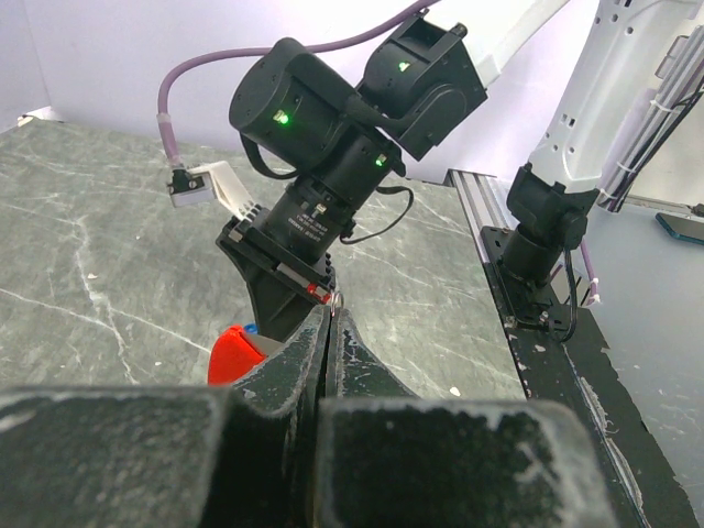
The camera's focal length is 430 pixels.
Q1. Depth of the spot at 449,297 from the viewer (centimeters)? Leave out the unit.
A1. 51.5

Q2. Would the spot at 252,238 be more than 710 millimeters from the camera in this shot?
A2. no

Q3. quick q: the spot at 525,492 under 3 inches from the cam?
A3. yes

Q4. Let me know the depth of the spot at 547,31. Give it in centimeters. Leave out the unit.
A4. 65.2

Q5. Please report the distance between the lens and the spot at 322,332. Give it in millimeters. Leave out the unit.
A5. 116

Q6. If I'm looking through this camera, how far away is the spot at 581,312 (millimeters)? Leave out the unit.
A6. 531

